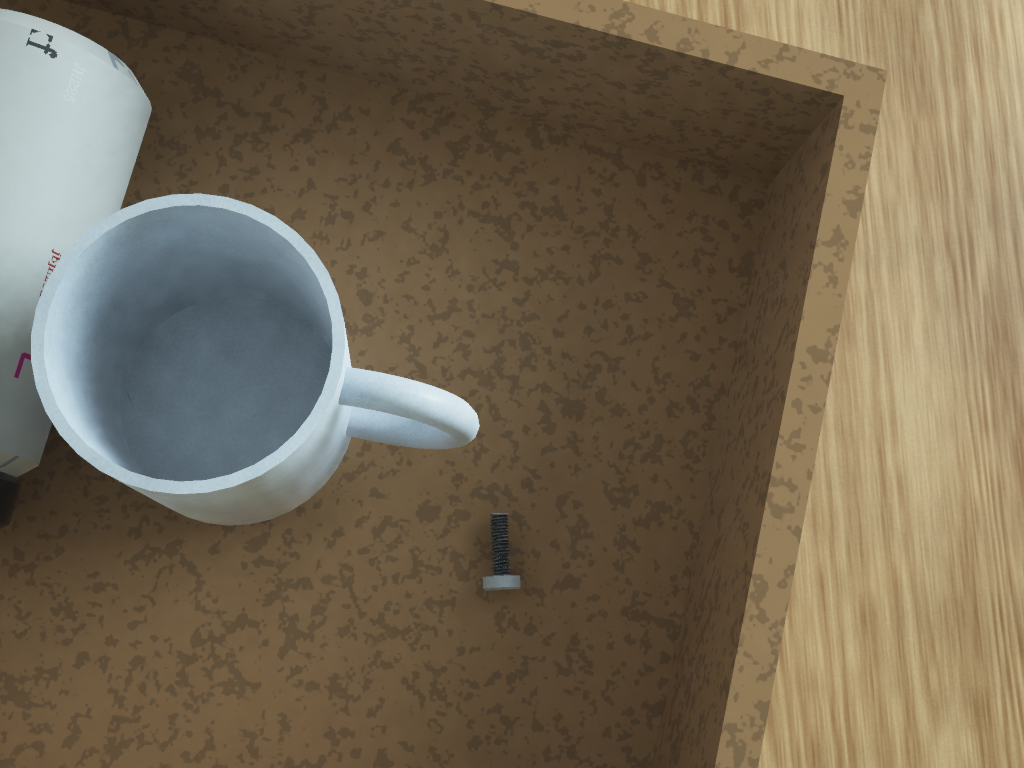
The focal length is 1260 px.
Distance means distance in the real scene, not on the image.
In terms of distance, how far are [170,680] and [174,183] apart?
0.509 ft

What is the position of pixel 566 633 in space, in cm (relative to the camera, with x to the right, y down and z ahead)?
(1.7, 7.7, 38.8)

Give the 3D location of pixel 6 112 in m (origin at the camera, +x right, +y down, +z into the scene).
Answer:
(-0.135, -0.073, 0.337)

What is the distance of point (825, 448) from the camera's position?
16.13 inches

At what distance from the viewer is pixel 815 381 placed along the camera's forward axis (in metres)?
0.335

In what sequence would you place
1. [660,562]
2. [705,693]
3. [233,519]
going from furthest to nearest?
[660,562] → [233,519] → [705,693]

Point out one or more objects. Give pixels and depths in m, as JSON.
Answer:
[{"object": "bolt", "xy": [500, 556], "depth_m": 0.383}]

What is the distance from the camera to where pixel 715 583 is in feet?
1.179

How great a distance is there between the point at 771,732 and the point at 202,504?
7.49 inches

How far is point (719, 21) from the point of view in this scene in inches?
17.14

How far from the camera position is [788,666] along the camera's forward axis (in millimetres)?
395

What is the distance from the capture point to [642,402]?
404 mm

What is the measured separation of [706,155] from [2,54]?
21.4cm

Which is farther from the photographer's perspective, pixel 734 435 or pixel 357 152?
pixel 357 152

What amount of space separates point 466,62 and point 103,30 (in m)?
0.123

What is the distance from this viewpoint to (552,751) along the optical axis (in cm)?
38.1

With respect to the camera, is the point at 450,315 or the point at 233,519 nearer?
the point at 233,519

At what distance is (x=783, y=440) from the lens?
331 millimetres
